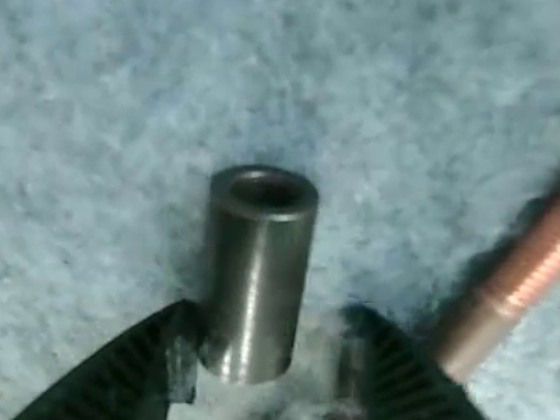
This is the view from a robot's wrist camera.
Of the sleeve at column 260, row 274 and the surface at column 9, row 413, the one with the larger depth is the surface at column 9, row 413.
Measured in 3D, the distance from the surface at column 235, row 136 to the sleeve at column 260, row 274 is 2.3 cm.
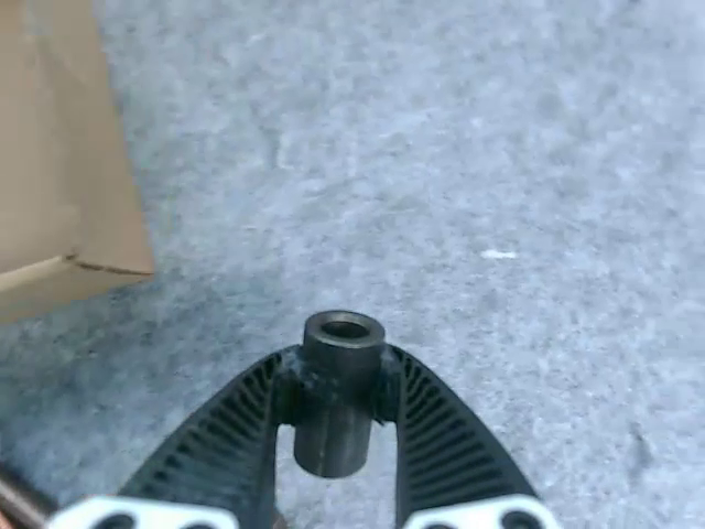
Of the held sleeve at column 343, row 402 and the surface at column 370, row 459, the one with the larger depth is the surface at column 370, row 459.
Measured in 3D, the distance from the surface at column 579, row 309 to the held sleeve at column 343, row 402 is 10.8 cm.
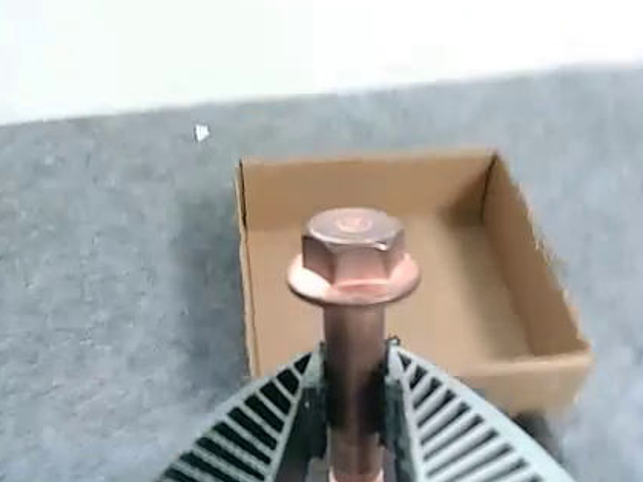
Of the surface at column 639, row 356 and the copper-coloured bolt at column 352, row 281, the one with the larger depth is the surface at column 639, row 356.
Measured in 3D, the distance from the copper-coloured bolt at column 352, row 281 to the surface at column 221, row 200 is 34.1 cm.
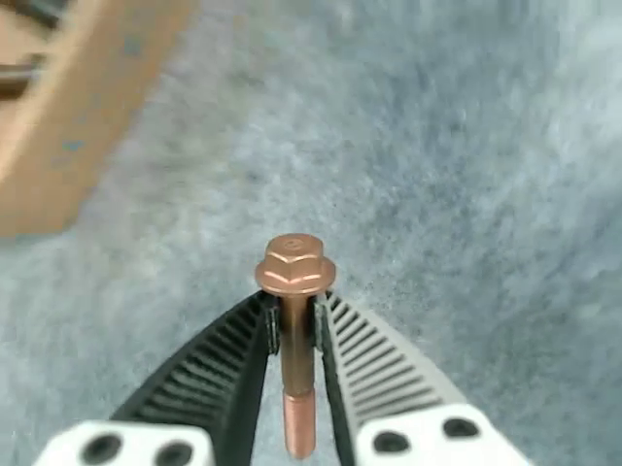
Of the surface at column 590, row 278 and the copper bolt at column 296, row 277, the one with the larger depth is the surface at column 590, row 278.
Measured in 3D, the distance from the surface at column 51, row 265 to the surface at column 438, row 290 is 18.0 cm.
